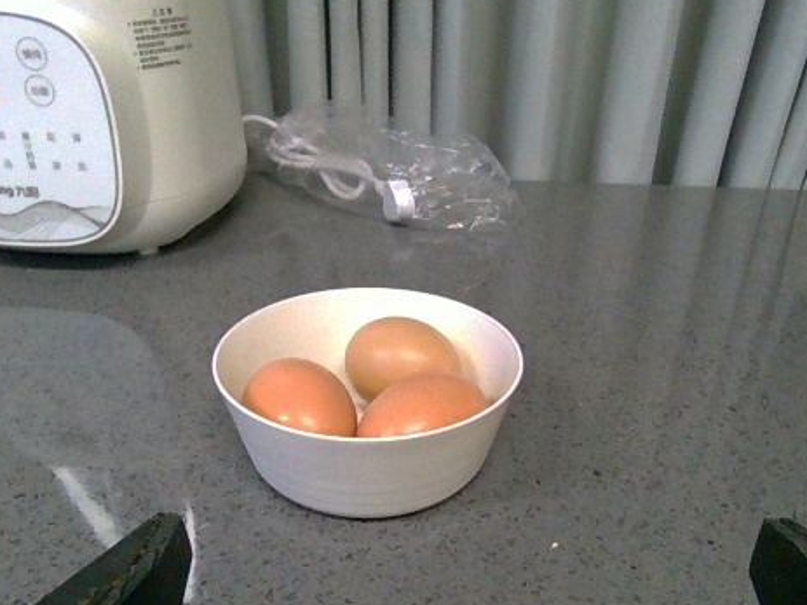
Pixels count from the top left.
(1) Right or left: which way to slide the gripper toward the topmost egg at (391, 349)?
[a] right
[b] left
Solution: [b] left
(2) Is it a move to the right to line the TCP up with the white bowl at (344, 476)?
[a] Yes
[b] No
Solution: [b] No
(3) How much farther forward along the gripper's pointing direction is the white bowl than the fingertips?
[a] 109 mm
[b] 61 mm
Solution: [a] 109 mm
(4) Compute the depth of the topmost egg at (391, 349) in camera coordinates.
[a] 190 mm
[b] 288 mm
[c] 125 mm
Solution: [b] 288 mm
